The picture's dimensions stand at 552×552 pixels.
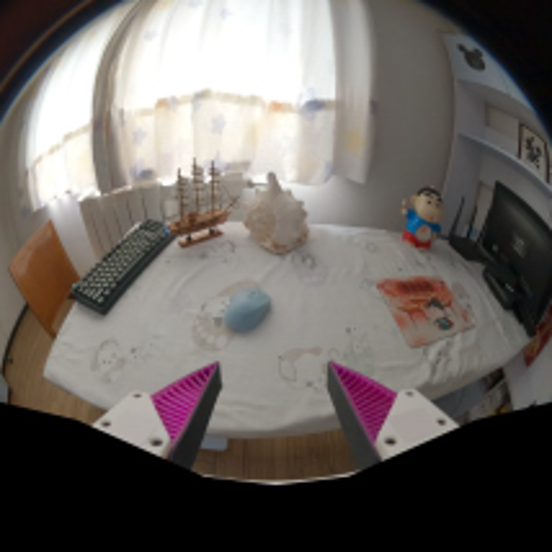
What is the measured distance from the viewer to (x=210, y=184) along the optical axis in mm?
534

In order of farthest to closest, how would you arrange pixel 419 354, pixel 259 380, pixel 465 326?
pixel 465 326, pixel 419 354, pixel 259 380

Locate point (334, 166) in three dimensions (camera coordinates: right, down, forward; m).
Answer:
(0.230, -0.436, 0.801)

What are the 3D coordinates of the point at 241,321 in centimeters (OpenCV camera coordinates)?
(-5.9, 7.6, 37.5)

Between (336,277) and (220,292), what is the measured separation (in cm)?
26.8

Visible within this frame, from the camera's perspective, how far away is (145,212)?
803 millimetres

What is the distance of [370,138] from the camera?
65.1 cm

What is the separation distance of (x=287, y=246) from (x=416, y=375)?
430 mm

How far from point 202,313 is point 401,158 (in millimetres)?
950

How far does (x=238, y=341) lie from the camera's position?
1.202ft

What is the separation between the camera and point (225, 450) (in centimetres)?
76.7

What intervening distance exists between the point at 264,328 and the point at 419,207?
2.010 feet

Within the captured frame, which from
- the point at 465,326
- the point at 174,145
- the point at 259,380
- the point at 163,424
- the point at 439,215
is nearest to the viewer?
the point at 163,424

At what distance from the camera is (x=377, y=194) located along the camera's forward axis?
86.8cm

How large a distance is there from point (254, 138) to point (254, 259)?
495mm

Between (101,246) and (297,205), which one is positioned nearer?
(297,205)

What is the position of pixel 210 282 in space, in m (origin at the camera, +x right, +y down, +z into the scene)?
(-0.142, 0.014, 0.475)

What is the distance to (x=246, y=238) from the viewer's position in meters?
0.63

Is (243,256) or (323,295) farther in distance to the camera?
(243,256)

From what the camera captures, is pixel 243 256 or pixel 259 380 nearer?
pixel 259 380

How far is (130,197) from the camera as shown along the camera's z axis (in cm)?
75.0

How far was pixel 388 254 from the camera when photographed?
623 mm

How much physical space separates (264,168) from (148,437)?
2.749ft
